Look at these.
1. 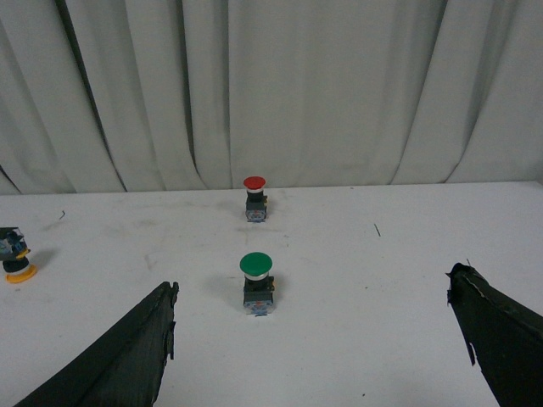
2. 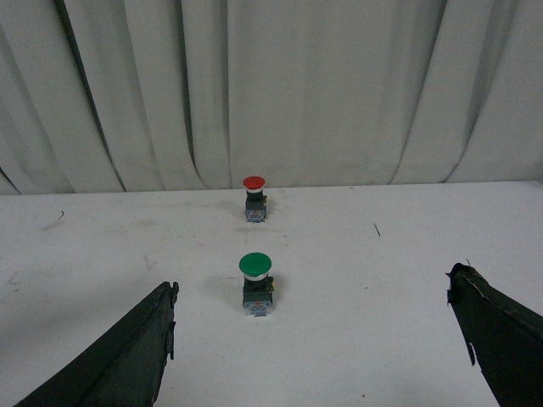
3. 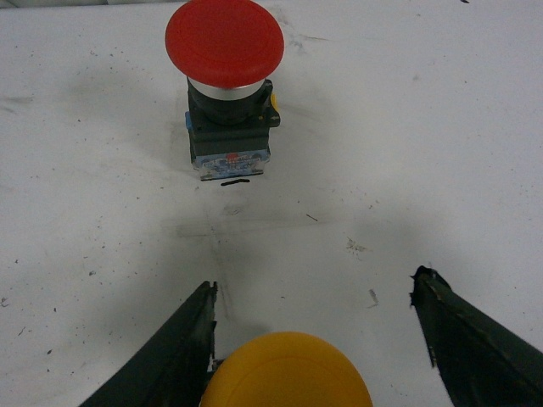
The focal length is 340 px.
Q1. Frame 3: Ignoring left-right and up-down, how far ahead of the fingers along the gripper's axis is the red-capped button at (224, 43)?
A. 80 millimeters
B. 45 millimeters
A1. B

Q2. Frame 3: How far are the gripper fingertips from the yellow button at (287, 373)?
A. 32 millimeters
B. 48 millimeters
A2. A

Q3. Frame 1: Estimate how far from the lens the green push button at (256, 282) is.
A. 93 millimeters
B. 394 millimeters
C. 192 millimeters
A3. B

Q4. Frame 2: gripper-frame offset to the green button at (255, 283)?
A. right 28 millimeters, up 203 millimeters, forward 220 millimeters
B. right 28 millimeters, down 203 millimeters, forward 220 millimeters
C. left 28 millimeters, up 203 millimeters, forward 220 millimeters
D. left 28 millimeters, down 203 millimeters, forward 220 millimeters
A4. D

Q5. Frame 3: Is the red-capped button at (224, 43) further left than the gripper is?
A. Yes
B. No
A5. A

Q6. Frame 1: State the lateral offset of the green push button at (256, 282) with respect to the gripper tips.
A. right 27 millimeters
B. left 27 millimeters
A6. B

